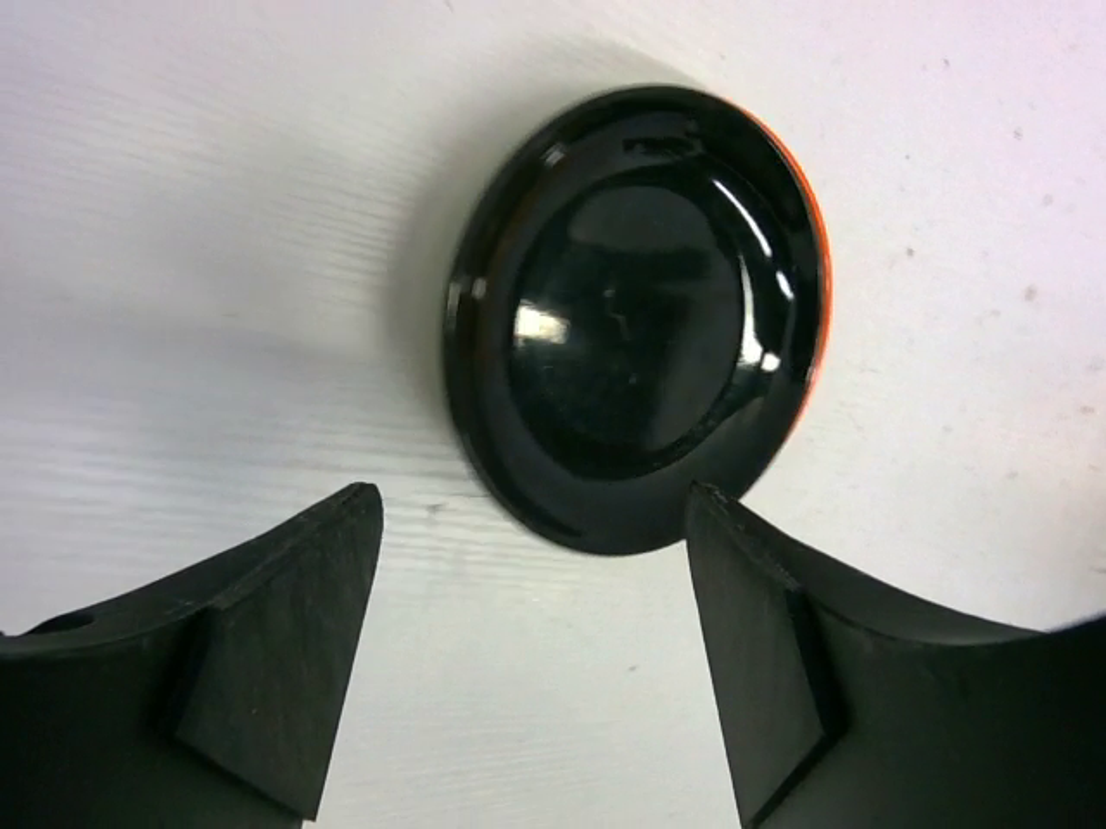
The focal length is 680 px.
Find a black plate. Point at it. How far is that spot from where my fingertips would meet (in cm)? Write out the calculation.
Where the fingertips would meet: pixel (530, 498), depth ≈ 14.9 cm
Black plate: pixel (640, 301), depth ≈ 22.5 cm
Ahead = object depth - fingertip depth = 22.5 - 14.9 = 7.6 cm
Right of the fingertips ≈ 3.3 cm
Down from the fingertips ≈ -5.7 cm
Total distance = √(ahead² + right² + down²) = √(7.6² + 3.3² + (-5.7)²) = 10.1 cm
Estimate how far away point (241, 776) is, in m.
0.084
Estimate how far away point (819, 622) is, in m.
0.076
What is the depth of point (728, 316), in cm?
24.1
